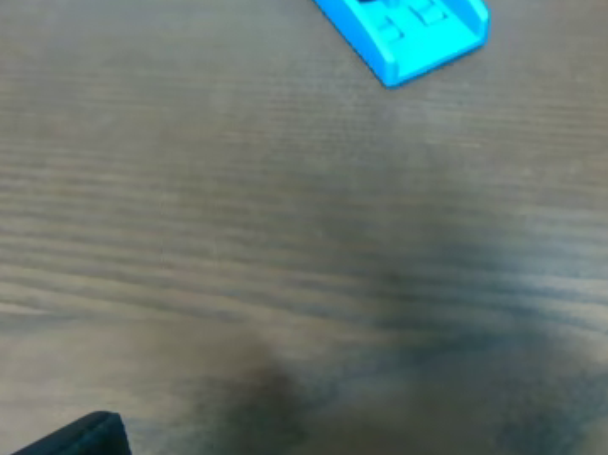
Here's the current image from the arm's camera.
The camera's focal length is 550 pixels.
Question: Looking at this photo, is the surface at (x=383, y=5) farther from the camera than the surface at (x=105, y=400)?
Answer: yes

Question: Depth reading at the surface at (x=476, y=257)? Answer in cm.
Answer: 18.8 centimetres

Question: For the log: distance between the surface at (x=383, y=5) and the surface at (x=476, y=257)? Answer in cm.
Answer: 12.5 centimetres

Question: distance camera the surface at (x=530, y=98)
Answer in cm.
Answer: 22.0 centimetres

